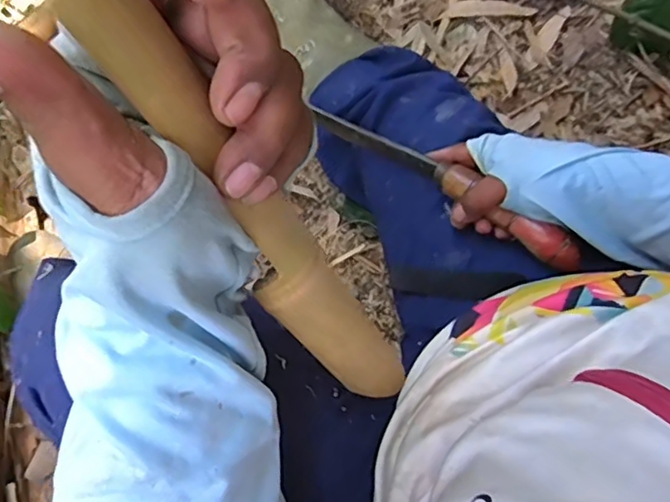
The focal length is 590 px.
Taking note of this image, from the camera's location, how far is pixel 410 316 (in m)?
0.603

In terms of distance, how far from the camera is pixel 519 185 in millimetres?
480

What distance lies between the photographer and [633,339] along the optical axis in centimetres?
30.0

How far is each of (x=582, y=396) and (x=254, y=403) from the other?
144 mm

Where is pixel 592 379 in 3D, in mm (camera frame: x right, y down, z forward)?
(117, 59, 275)

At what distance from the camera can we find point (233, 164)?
0.191 meters

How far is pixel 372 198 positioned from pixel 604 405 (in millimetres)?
422

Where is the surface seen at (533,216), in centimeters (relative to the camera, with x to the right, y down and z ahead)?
(16.3, -2.8, 49.5)

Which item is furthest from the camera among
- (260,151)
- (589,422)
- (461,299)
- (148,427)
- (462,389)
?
(461,299)

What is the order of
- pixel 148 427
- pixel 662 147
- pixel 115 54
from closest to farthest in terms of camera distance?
pixel 115 54, pixel 148 427, pixel 662 147

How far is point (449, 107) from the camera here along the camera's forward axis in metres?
0.623

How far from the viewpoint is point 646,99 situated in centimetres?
77.8

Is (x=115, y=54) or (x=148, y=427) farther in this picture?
(x=148, y=427)

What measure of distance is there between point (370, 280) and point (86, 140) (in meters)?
0.590

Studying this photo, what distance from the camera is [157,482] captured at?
224 mm

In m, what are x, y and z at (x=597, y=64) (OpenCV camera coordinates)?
(0.354, -0.253, 0.819)

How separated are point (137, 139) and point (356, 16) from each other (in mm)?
832

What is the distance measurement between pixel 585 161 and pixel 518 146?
0.057 metres

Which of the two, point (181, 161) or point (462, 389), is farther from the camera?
point (462, 389)

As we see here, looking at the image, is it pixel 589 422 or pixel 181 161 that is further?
pixel 589 422

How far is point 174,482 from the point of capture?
0.229 meters

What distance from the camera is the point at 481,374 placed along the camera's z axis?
336mm

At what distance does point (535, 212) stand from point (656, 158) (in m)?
0.093
